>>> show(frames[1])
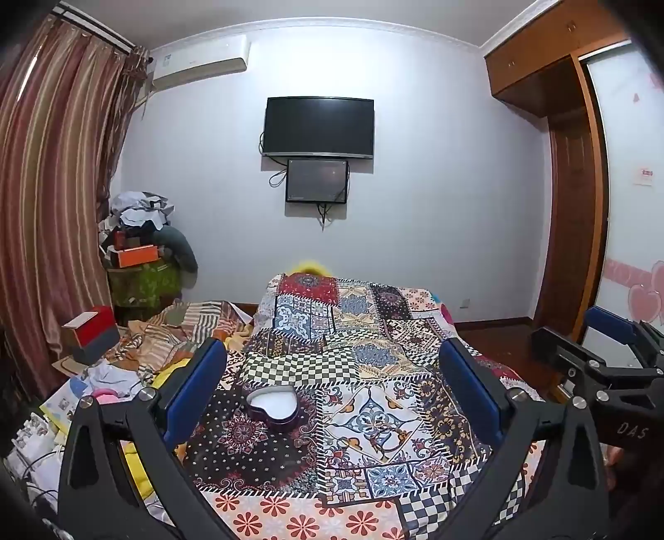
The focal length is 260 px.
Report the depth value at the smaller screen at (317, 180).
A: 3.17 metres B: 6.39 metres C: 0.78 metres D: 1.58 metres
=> D
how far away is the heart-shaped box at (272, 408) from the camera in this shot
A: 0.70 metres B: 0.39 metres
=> B
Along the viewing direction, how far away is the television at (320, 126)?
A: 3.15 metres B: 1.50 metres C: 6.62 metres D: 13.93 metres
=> B
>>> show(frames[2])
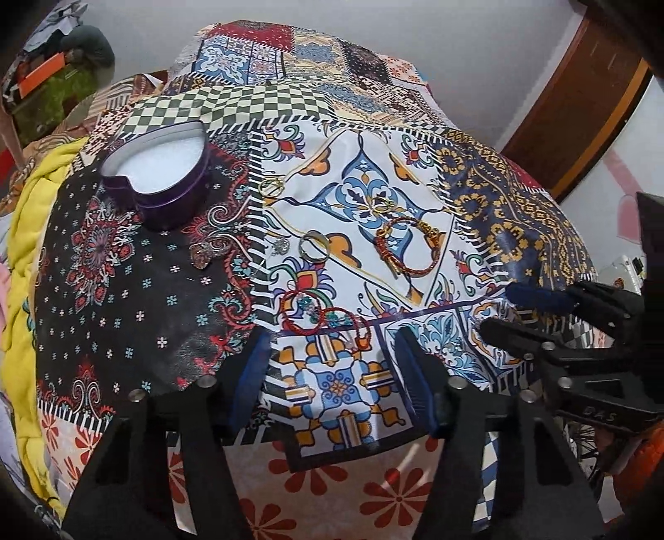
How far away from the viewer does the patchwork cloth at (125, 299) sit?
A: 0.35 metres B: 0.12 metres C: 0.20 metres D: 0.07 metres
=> B
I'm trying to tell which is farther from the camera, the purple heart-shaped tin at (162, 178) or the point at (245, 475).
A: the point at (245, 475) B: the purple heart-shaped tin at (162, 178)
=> B
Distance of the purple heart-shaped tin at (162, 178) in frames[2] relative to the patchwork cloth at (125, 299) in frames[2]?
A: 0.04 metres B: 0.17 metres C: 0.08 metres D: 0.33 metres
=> C
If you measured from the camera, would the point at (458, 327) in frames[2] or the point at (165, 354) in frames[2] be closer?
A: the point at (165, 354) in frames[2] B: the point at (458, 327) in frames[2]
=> A
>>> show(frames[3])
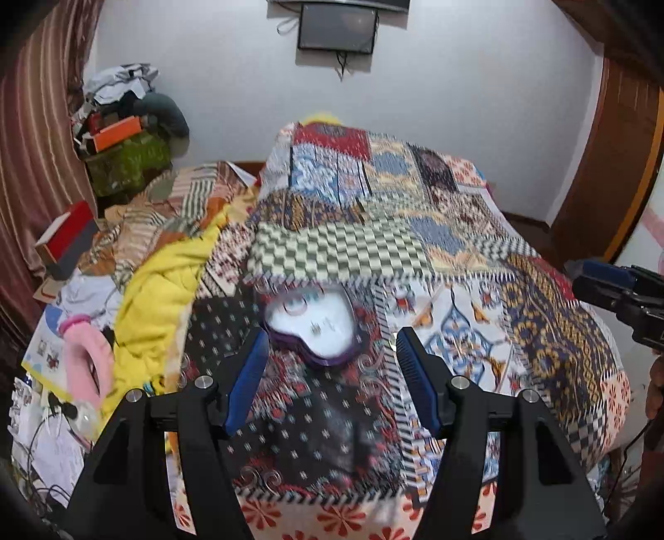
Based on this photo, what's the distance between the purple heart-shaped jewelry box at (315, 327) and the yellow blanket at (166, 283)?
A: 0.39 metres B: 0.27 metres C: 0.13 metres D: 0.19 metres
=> B
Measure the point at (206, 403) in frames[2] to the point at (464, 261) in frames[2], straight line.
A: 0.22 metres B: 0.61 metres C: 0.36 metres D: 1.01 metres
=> A
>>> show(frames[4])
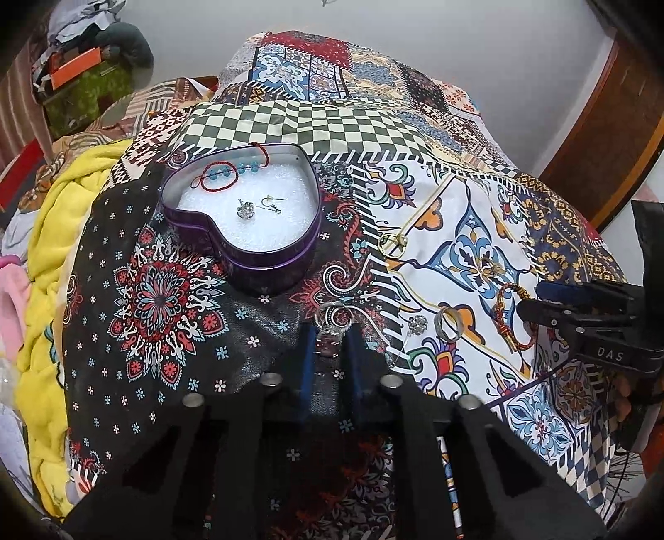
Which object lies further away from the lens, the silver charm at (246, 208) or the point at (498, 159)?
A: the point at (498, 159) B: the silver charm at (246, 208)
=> A
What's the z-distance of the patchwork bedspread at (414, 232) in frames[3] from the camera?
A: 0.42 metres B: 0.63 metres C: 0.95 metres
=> A
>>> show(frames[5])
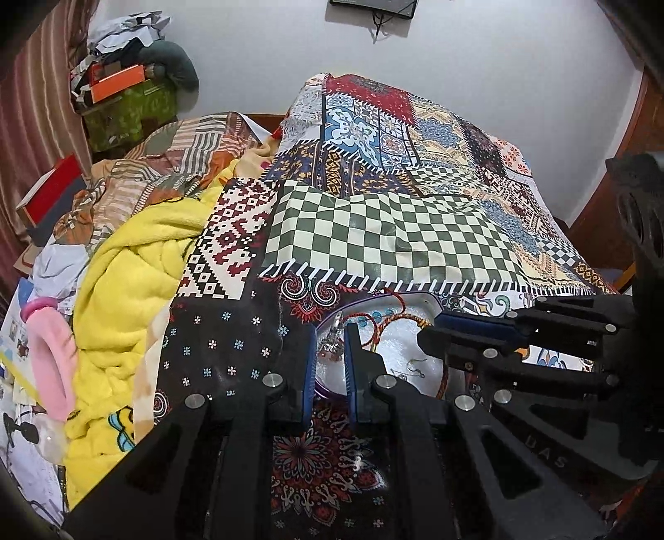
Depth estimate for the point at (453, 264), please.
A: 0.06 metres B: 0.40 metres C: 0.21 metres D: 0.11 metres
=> C
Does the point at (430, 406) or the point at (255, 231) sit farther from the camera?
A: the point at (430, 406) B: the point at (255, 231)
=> B
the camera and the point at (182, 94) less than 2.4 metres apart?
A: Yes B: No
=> A
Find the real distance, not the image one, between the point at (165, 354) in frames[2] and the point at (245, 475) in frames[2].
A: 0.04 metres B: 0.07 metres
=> B
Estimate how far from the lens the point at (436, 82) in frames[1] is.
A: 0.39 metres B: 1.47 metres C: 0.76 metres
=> B
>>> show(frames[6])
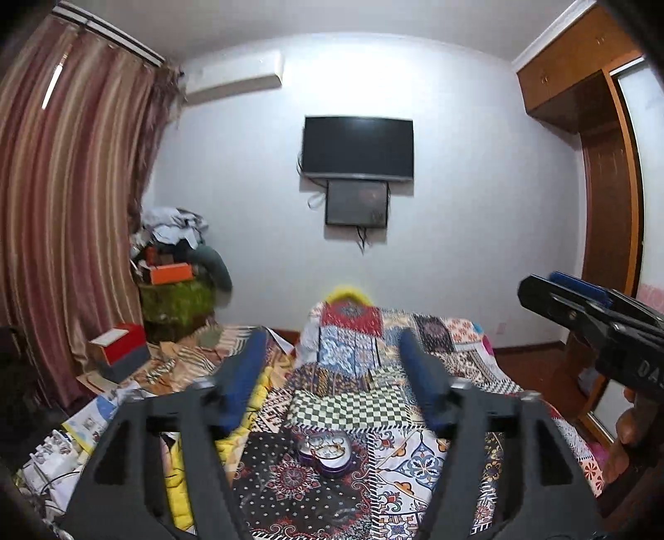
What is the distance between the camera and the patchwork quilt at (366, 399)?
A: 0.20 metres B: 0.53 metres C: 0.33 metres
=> B
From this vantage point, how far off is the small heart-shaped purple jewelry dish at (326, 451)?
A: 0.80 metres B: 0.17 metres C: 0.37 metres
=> C
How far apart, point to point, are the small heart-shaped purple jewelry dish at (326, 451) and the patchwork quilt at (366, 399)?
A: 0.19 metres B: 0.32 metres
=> A
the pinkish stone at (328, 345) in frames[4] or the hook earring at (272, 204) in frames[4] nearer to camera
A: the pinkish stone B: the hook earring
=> A
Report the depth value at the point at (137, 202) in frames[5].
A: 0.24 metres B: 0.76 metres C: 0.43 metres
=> C
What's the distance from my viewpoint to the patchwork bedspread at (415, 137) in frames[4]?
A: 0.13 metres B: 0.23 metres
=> B
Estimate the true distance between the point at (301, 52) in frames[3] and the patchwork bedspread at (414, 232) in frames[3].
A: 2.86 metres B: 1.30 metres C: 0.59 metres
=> B
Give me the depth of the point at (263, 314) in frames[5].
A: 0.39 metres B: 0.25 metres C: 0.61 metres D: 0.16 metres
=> D
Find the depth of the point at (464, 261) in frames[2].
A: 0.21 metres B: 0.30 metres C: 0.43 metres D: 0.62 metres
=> A
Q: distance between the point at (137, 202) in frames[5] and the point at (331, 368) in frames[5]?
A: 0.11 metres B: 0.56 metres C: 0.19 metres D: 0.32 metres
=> B
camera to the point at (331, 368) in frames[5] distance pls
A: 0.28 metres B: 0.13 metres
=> B
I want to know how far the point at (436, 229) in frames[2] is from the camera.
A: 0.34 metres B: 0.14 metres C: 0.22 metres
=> C
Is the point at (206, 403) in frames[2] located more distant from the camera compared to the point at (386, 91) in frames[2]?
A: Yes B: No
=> B
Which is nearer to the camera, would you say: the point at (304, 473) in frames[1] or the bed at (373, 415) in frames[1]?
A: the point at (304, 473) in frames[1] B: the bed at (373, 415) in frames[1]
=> A
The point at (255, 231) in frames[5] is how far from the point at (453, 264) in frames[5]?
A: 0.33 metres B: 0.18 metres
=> B
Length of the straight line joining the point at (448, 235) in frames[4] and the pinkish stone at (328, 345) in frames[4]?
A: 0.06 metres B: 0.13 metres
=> B
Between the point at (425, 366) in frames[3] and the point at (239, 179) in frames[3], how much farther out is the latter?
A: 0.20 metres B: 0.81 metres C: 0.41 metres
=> B
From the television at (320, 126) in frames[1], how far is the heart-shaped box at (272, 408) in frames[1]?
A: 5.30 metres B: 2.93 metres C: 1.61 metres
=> C
